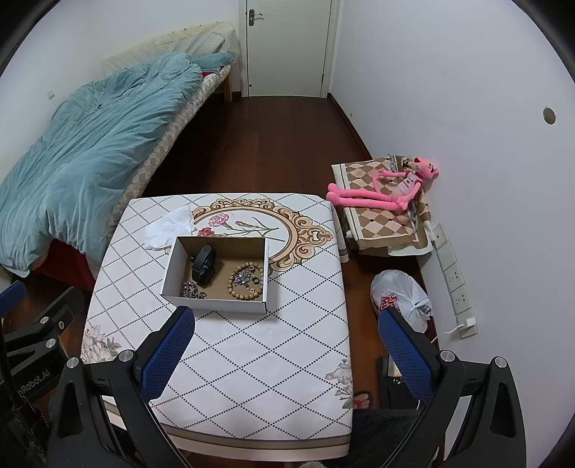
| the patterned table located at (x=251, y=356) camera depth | 34.0 centimetres |
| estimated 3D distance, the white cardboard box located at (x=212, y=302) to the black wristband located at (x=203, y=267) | 8.6 centimetres |
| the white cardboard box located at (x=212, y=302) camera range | 33.5 centimetres |
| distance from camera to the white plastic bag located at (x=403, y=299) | 67.7 centimetres |
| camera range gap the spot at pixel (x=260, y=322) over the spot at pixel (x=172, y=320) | 28.4 centimetres |
